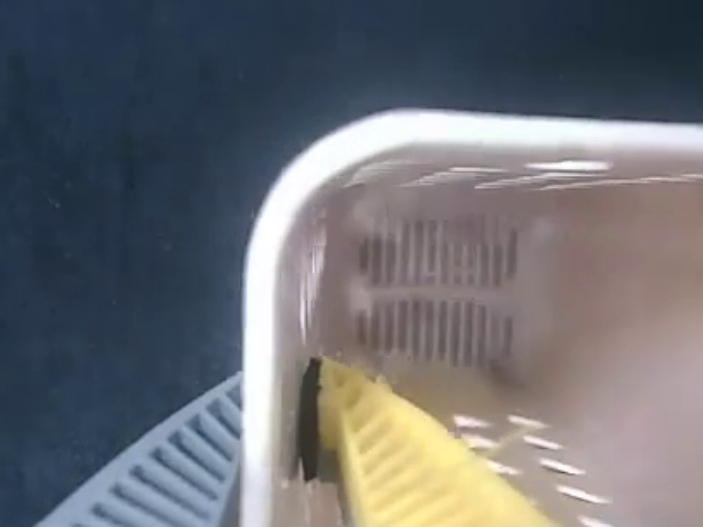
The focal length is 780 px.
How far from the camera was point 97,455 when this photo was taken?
0.246 meters

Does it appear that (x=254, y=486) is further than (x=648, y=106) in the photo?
No

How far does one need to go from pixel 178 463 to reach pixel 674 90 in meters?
0.191

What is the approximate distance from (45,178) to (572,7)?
0.532ft

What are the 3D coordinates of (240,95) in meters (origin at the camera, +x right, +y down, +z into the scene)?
(-0.032, -0.049, 0.231)

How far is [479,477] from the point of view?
0.103 meters

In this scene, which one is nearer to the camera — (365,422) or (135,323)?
(365,422)

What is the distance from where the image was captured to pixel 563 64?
23.1cm

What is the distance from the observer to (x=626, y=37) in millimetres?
230

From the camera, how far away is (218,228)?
9.31 inches

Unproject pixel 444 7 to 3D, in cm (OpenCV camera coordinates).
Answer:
(2.7, -7.4, 22.8)

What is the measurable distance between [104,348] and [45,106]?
73 mm

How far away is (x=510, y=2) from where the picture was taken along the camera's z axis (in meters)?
0.228

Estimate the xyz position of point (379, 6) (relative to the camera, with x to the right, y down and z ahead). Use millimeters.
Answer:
(8, -75, 228)

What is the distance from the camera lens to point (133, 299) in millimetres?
239

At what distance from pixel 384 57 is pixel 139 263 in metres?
0.095

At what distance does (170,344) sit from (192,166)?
0.179 feet

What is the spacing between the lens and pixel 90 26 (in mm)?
228

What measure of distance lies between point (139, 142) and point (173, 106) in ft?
0.048

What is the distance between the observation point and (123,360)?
0.242 m

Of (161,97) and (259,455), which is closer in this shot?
(259,455)
